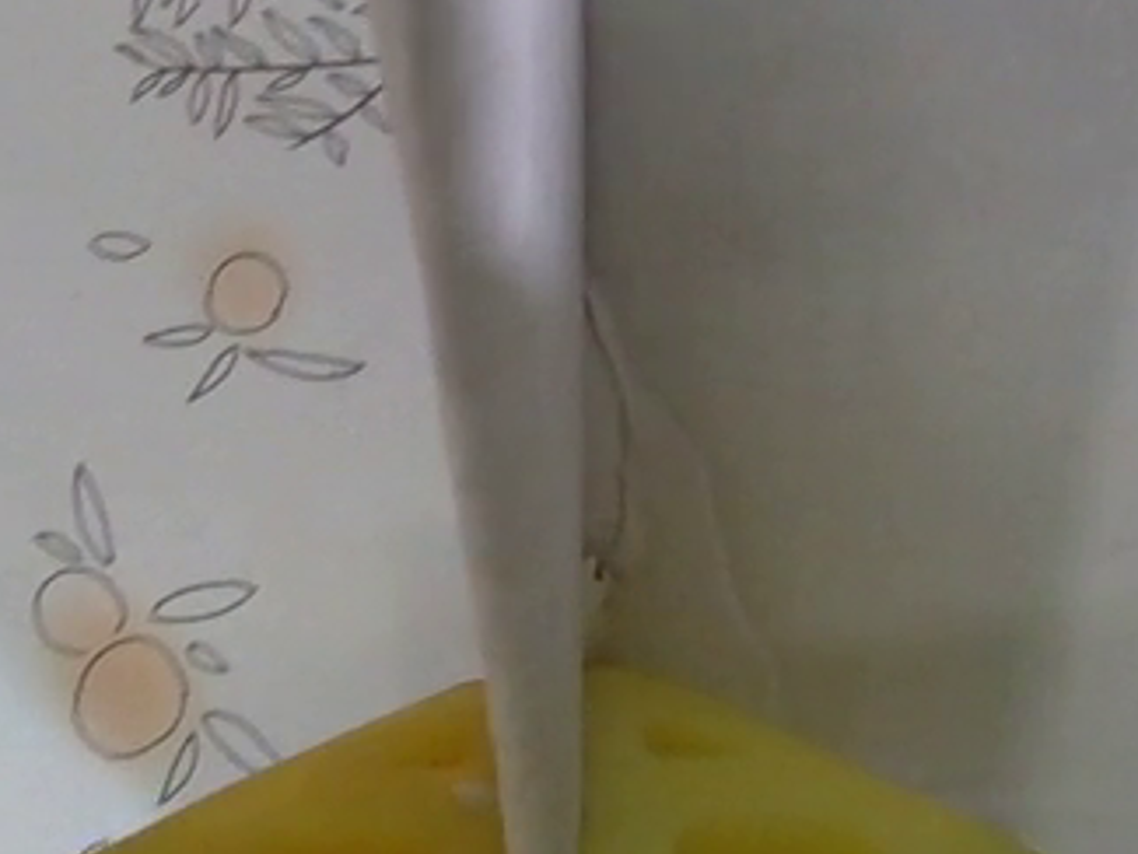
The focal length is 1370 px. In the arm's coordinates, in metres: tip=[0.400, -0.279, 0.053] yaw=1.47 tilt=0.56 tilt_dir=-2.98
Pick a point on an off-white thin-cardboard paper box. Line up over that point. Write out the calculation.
Off-white thin-cardboard paper box: at (1017, 75)
Where the gripper would land: (607, 664)
Offset right in the picture ≈ 0.036 m
Offset up in the picture ≈ 0.050 m
Picture right, in the arm's axes = (cos(yaw), sin(yaw)) = (cos(1.47), sin(1.47)) = (0.101, 0.995)
Picture up, in the arm's axes = (-sin(yaw), cos(yaw)) = (-0.995, 0.101)
Move = offset right × picture right + offset up × picture up = 0.036 × (0.101, 0.995) + 0.050 × (-0.995, 0.101) = (-0.046, 0.041) m
Target = tip + move = (0.400, -0.279) + (-0.046, 0.041) = (0.354, -0.238) m
Length of the move = √((-0.046)² + 0.041²) = 0.062 m
Lined up to begin with (within 0.02 m)? 0.062 ≥ 0.02, so no
